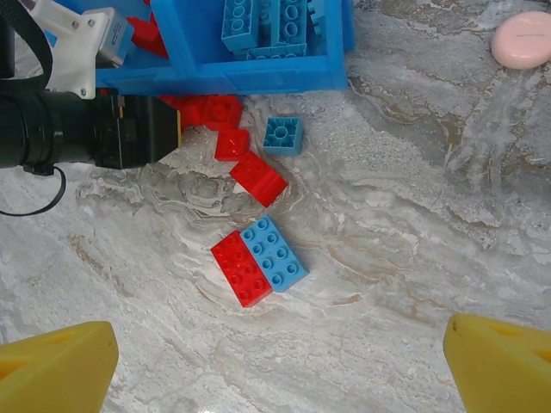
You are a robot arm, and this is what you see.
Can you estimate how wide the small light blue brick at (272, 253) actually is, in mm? 30 millimeters
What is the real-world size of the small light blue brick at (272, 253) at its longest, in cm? 6.5 centimeters
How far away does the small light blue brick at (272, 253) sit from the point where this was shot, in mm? 295 millimeters
